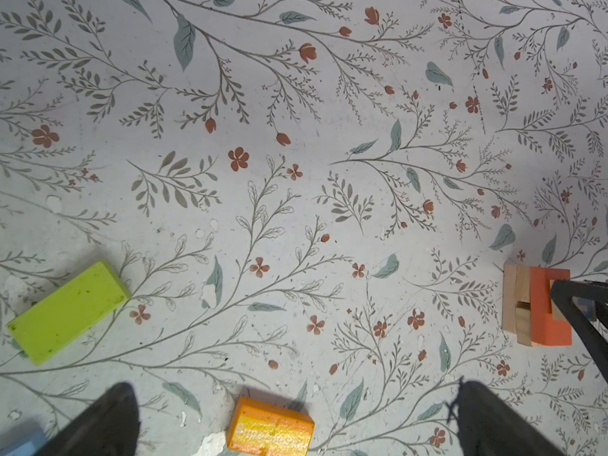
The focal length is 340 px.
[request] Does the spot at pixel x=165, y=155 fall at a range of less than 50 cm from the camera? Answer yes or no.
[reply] Yes.
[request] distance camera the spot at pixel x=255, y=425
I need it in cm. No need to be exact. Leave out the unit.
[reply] 24
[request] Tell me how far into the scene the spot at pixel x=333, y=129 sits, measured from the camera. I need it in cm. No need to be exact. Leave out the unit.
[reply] 28
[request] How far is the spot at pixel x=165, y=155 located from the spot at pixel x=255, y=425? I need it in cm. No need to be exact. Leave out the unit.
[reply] 19
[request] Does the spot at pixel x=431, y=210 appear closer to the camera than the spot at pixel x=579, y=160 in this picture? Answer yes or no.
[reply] Yes.
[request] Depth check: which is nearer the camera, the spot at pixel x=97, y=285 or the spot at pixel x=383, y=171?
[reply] spot at pixel x=97, y=285
